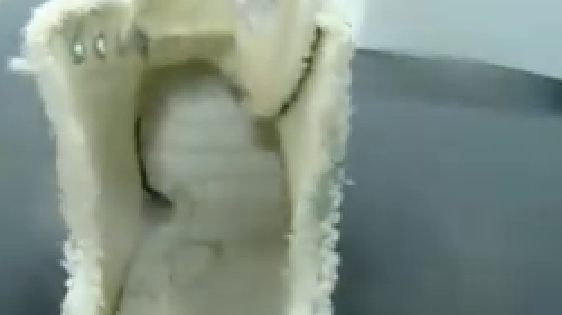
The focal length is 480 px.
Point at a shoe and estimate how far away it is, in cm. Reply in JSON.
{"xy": [200, 226], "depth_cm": 18.4}
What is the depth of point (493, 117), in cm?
32.2
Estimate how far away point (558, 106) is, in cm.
36.1
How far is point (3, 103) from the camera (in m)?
0.278
